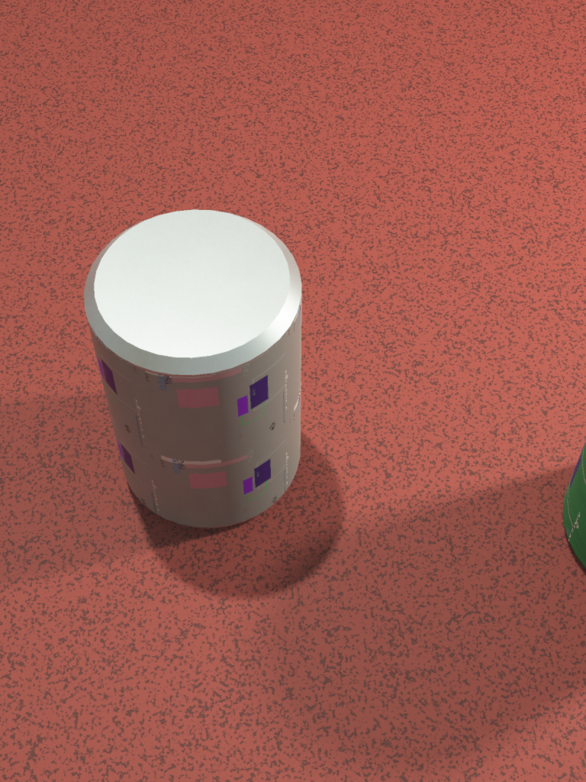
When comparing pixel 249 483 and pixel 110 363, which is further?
pixel 249 483

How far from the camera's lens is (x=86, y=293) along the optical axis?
14.73 inches

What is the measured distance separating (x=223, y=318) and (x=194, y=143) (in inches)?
9.31

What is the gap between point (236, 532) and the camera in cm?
44.2

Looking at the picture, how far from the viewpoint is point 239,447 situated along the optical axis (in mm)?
396

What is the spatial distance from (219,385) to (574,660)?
0.171 meters

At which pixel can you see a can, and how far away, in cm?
(201, 363), 35.5 cm

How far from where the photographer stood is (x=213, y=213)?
0.392m

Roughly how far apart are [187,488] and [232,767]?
10.1cm

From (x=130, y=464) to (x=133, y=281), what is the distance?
0.273 feet

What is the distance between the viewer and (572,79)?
604mm

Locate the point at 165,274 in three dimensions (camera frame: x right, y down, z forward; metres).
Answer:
(-0.043, -0.039, 0.375)

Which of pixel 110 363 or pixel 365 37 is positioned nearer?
pixel 110 363

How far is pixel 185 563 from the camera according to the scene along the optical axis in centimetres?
43.4

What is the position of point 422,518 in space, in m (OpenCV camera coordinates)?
(0.052, 0.051, 0.446)

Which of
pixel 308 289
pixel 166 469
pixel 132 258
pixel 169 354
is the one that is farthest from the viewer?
pixel 308 289

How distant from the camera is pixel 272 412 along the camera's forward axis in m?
0.393

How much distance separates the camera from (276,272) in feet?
1.233
